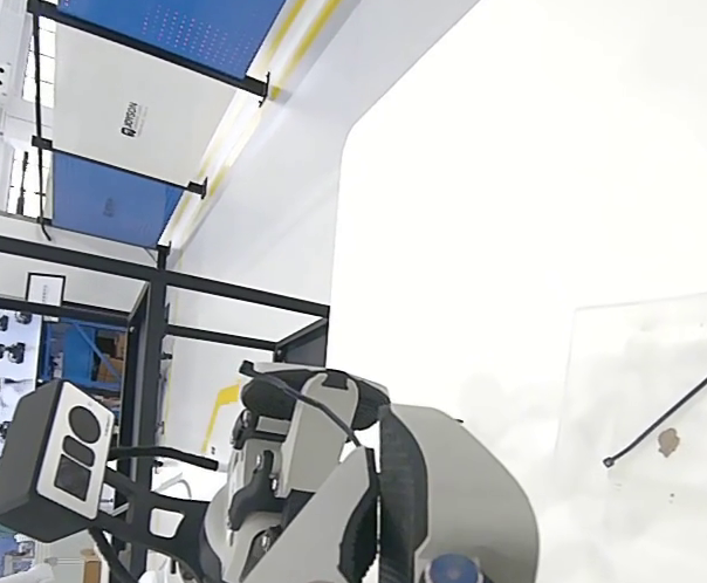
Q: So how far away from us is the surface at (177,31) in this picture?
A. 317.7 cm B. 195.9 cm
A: A. 317.7 cm
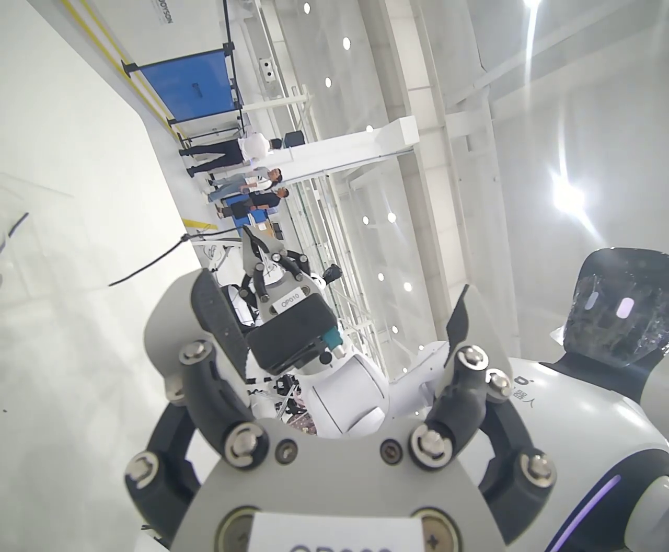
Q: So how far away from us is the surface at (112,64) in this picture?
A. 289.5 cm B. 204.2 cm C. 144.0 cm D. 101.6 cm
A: B. 204.2 cm
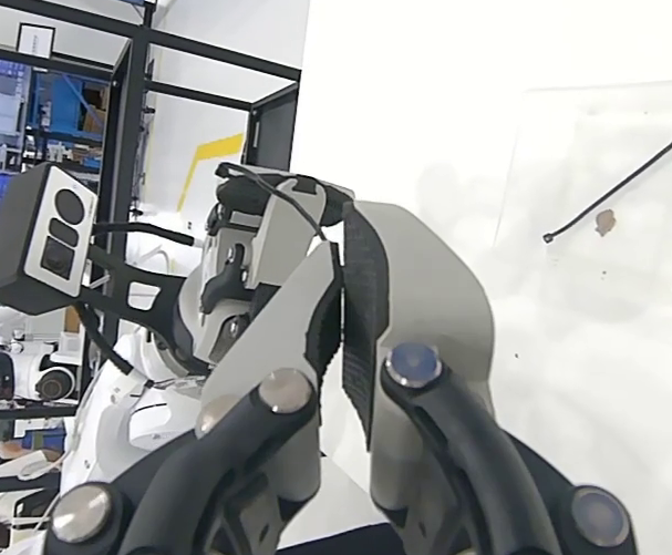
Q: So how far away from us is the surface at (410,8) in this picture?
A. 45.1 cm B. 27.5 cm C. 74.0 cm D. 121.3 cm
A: A. 45.1 cm
